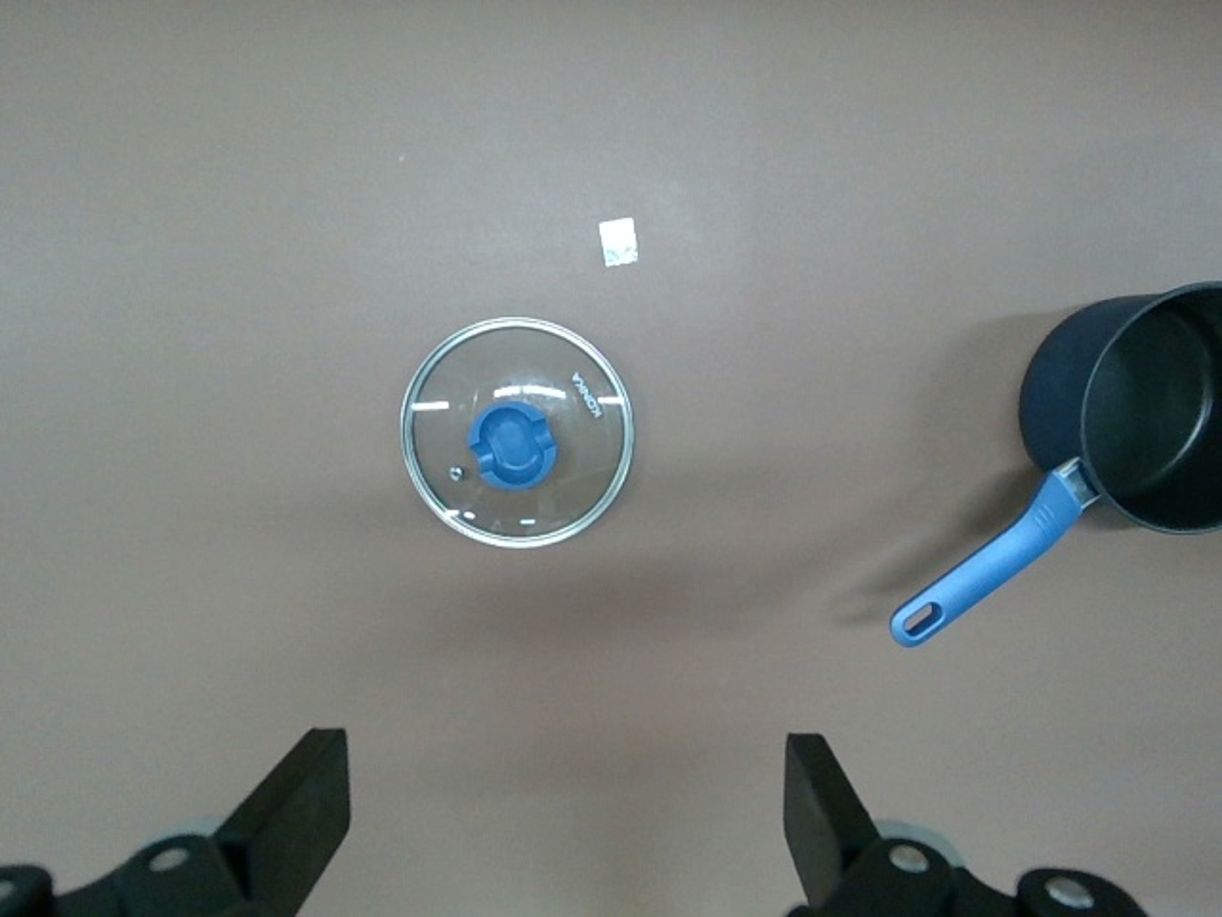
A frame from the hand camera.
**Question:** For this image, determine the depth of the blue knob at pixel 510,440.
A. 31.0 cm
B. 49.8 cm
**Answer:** B

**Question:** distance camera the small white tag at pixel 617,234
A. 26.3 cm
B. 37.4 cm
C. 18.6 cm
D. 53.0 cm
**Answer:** D

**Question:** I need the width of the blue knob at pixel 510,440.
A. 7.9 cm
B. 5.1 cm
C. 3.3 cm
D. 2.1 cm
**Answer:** B

